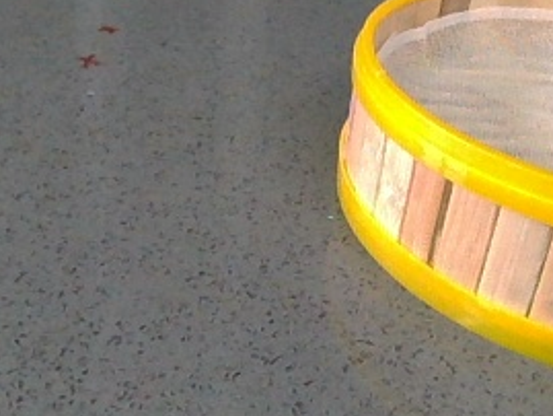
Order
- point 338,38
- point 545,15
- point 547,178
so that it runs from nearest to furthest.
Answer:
point 547,178 < point 545,15 < point 338,38

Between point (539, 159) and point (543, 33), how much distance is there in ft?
0.367

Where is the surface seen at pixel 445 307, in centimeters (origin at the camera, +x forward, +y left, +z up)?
(29.0, -5.8, -3.4)

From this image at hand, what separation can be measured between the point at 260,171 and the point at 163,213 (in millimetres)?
54

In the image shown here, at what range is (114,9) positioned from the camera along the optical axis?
0.524m

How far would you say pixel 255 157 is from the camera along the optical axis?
376 millimetres

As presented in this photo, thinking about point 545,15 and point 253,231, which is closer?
point 253,231

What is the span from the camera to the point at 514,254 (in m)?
0.266

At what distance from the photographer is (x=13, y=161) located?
1.171 feet

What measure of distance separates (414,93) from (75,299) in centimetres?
17.5

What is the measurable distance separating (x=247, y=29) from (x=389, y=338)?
0.280 m

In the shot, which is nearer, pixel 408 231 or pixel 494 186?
pixel 494 186

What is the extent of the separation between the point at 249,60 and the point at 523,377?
0.848 ft

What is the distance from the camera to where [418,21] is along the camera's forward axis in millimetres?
387

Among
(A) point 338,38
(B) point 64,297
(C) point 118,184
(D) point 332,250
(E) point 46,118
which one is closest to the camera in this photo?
(B) point 64,297

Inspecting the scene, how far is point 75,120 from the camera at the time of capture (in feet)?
1.287

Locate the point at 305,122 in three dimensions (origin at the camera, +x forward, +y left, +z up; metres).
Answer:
(0.410, -0.014, 0.043)

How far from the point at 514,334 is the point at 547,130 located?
0.382ft

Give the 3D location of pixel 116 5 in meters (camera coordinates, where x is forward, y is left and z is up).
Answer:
(0.532, 0.106, 0.134)

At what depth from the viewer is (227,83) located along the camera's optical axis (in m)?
0.442

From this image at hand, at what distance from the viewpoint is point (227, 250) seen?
1.038 ft

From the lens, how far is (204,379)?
0.258 meters

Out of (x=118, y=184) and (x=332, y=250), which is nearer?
(x=332, y=250)
